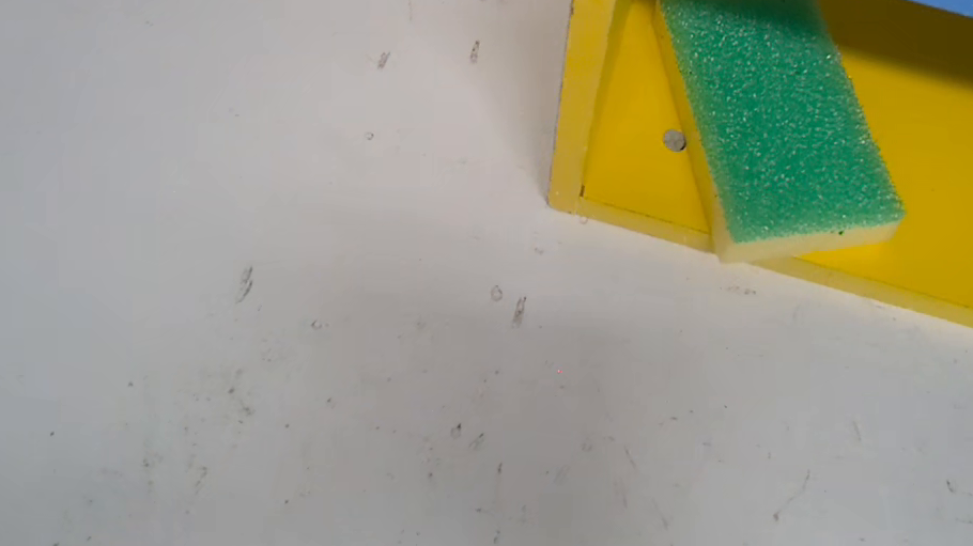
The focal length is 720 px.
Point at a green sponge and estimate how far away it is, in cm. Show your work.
Location: (788, 166)
Opposite edges: (687, 139), (854, 95)
Span in the image = √((854 − 687)² + (139 − 95)²) = 173 px
Actual span ≈ 7.0 cm
Depth = focal length × actual span / span in the image = 720 × 7.0 / 173 = 29.1 cm
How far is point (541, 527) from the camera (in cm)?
23.0
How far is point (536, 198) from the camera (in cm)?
28.9
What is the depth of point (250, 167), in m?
0.28
